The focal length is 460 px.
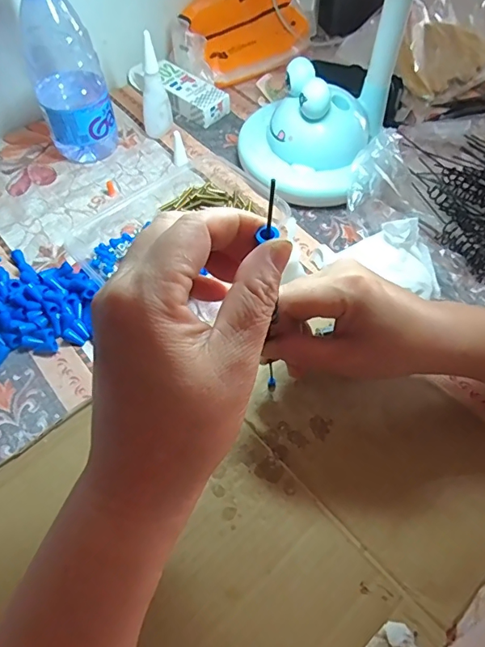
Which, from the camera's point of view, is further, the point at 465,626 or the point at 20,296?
the point at 20,296

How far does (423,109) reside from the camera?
0.52 meters

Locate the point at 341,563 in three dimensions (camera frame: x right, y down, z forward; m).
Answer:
(0.059, 0.144, 0.278)

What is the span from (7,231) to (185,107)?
0.774 feet

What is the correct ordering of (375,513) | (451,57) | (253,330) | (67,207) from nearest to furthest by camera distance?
(253,330)
(375,513)
(67,207)
(451,57)

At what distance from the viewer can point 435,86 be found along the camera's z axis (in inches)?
20.86

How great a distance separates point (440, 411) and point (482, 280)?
0.13 meters

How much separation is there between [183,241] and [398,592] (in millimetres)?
241

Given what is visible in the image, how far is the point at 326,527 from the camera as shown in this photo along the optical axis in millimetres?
288

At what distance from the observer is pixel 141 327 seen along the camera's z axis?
0.16 metres

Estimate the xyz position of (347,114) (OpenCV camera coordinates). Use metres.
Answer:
(0.094, -0.187, 0.415)

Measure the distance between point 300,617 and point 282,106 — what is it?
0.40 m

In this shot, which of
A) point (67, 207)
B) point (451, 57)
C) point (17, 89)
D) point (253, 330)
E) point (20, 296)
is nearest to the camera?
point (253, 330)

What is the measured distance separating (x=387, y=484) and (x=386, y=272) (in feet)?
0.53

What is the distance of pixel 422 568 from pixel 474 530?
43mm

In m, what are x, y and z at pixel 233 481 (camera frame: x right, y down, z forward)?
(-0.006, 0.103, 0.301)

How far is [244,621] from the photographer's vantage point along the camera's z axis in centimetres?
25.8

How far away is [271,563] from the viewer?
0.902 ft

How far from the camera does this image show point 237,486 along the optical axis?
0.981 feet

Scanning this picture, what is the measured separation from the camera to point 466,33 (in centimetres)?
58.7

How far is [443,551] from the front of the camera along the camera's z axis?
284 millimetres

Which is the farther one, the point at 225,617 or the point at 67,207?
the point at 67,207

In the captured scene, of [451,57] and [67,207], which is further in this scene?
[451,57]
